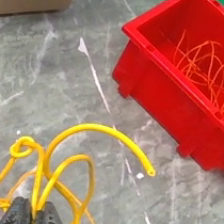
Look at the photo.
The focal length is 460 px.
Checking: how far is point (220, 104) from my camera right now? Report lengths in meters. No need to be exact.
Somewhere near 0.54 m.
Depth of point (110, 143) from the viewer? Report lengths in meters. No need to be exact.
0.47 m or so.
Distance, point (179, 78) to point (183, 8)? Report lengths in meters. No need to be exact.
Roughly 0.11 m in a straight line.
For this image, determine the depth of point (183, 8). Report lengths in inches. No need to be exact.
Depth: 20 in.
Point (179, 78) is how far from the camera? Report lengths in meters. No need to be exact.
Close to 0.44 m.
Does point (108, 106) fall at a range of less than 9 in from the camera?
no
